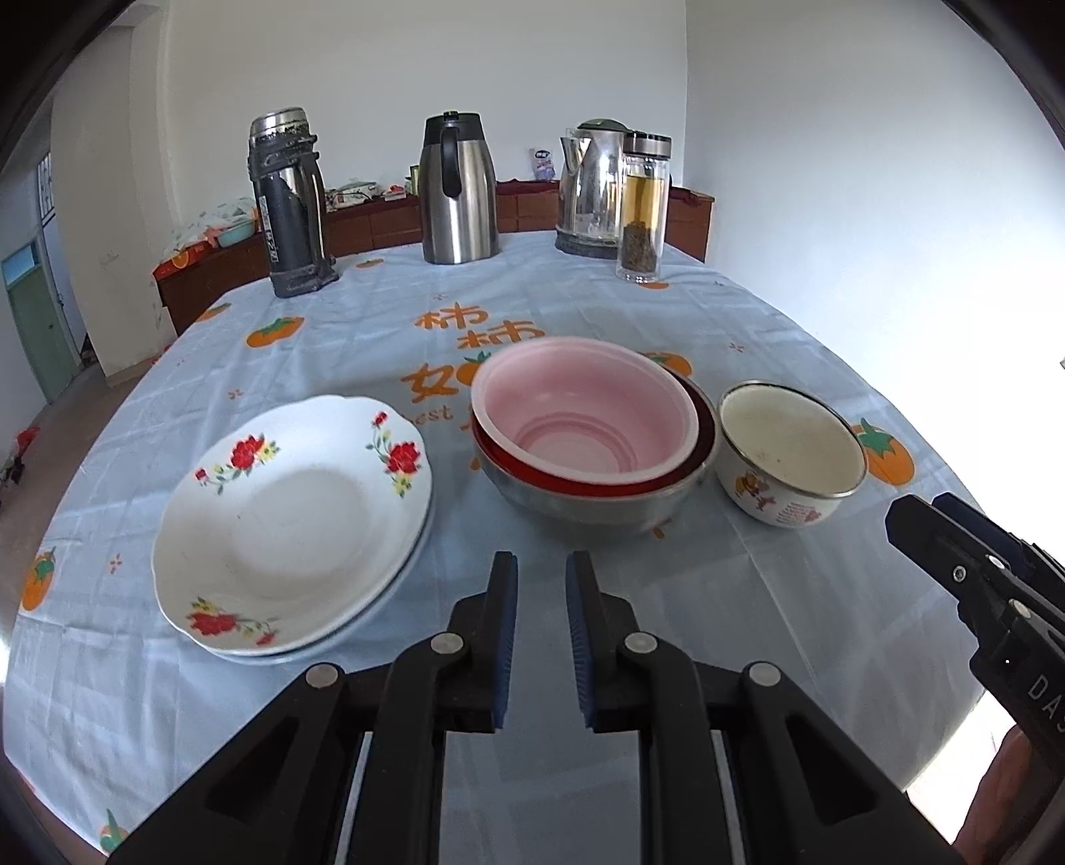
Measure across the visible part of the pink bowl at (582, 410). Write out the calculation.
Real size ≈ 11.3 cm
Opposite edges: (473, 382), (697, 438)
Size in the image = sqrt((697 - 473)^2 + (438 - 382)^2) = 231 px
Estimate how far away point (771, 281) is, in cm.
174.1
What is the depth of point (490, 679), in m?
0.073
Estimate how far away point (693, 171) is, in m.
2.090
